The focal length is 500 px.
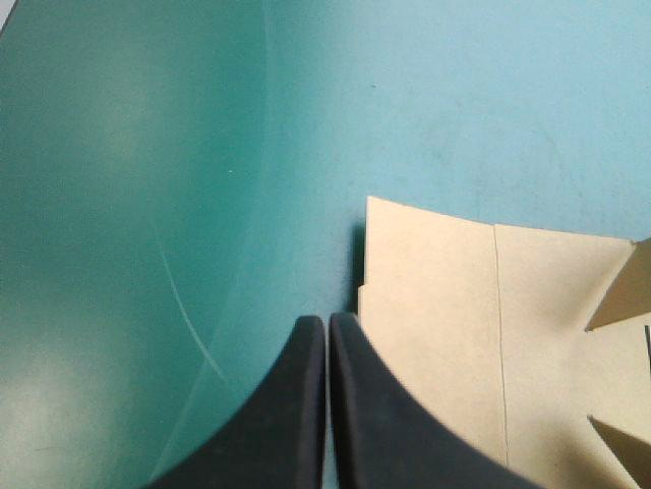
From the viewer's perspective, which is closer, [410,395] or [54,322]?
[410,395]

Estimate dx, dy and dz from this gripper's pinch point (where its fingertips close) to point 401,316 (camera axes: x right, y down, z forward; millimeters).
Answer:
(49, 30, 199)

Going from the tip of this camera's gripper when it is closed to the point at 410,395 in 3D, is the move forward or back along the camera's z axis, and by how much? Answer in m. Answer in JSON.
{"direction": "back", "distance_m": 0.038}

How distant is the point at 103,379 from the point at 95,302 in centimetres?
4.4

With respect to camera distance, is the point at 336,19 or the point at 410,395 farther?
the point at 336,19

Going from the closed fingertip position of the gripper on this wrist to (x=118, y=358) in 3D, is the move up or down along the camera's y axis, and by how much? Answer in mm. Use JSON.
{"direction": "down", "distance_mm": 47}

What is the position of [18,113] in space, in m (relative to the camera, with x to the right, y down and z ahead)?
(-0.189, -0.066, 0.317)

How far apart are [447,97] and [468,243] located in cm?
11.2

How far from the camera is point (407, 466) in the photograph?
6.2 cm

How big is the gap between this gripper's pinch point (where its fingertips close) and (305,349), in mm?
24

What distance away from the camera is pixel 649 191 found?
1.232 ft

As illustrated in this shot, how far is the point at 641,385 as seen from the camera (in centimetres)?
33.4

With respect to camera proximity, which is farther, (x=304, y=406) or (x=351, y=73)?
(x=351, y=73)

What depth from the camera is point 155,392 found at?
0.285m

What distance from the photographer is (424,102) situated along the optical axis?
36.9cm

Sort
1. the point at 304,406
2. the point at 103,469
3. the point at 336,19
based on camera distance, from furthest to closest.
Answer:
the point at 336,19, the point at 103,469, the point at 304,406

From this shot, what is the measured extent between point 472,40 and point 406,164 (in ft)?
0.403

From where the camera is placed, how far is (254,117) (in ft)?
1.126

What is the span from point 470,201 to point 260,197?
145mm

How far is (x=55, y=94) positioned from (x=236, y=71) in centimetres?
11.6

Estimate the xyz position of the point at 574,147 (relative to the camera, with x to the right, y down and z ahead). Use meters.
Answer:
(0.187, -0.054, 0.377)

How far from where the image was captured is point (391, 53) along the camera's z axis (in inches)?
14.81

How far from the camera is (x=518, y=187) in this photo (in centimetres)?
36.0

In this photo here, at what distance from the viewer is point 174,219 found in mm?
315

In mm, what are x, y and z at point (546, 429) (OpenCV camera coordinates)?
(139, 130, 315)

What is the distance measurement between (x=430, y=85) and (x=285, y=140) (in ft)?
0.391

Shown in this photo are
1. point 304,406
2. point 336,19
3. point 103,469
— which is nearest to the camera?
point 304,406
